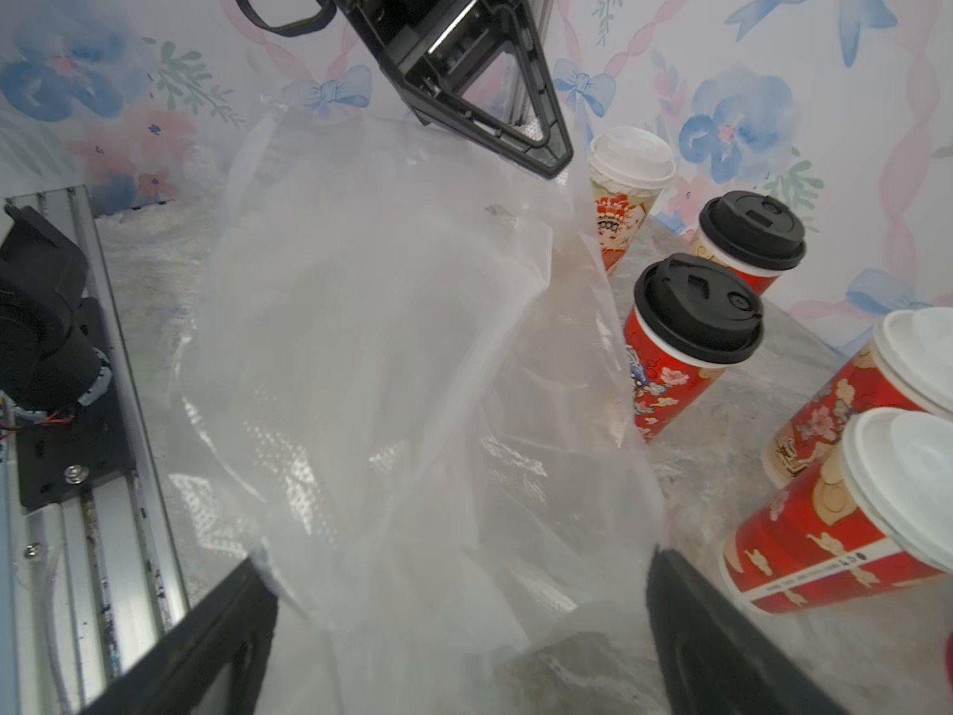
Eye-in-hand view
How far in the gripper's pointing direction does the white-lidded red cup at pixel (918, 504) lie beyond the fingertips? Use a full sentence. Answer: The along-axis distance from the fingertips to the white-lidded red cup at pixel (918, 504) works out to 0.111 meters.
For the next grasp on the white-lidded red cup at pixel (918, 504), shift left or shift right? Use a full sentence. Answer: From the hand's current position, the white-lidded red cup at pixel (918, 504) is to the right.
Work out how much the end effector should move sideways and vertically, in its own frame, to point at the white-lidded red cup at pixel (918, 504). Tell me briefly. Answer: Move 0.241 meters to the right and 0.099 meters down.
